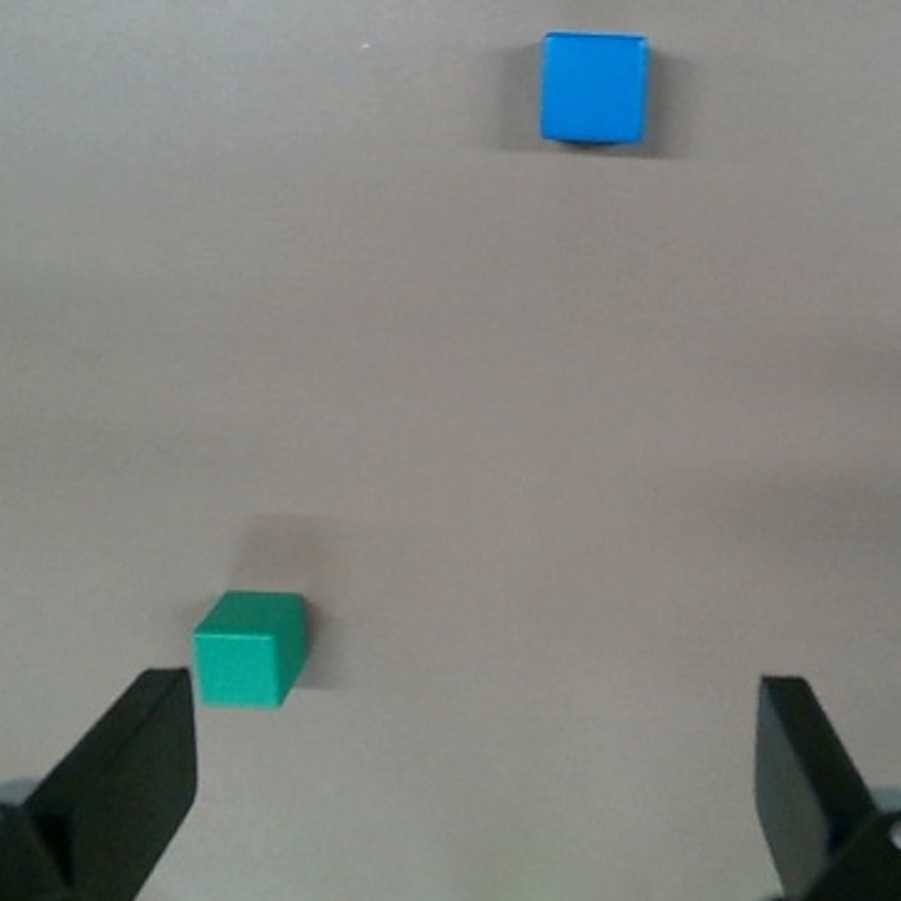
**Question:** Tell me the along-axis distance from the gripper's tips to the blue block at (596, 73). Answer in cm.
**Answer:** Roughly 31.1 cm.

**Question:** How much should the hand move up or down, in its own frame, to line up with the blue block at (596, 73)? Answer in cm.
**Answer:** Up: 15.5 cm.

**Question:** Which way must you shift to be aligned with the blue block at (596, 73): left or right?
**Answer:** Right.

